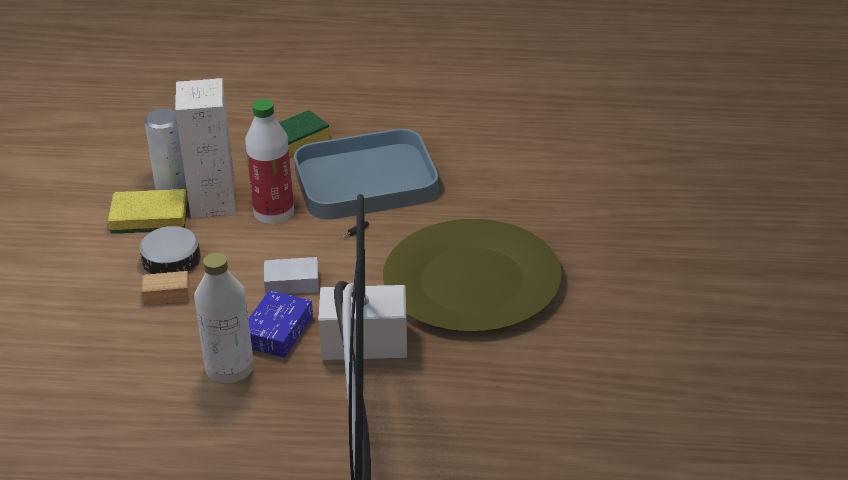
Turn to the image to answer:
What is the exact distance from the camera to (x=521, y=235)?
2305mm

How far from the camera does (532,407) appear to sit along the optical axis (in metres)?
2.04

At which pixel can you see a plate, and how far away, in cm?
[473, 274], 225.3 cm

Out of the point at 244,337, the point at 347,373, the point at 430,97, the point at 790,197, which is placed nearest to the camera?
the point at 347,373

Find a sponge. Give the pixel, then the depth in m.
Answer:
(304, 130), 2.509 m

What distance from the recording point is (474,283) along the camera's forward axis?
223.6 centimetres

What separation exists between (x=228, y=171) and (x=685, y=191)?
69.2 centimetres

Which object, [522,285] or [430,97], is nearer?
[522,285]

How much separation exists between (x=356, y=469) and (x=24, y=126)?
1.09m

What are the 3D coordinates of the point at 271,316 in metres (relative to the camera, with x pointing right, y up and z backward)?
(-0.208, -0.104, -2.152)

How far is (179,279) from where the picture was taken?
2.22m

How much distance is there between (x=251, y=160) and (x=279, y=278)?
0.20 m

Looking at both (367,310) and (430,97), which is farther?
(430,97)

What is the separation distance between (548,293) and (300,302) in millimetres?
344

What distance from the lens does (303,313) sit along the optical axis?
215.8cm

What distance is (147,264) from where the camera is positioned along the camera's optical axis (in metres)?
2.27

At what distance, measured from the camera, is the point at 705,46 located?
274.0cm

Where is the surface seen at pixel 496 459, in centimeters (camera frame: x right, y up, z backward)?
(9.0, -27.4, -196.8)

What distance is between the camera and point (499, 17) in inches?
111.75
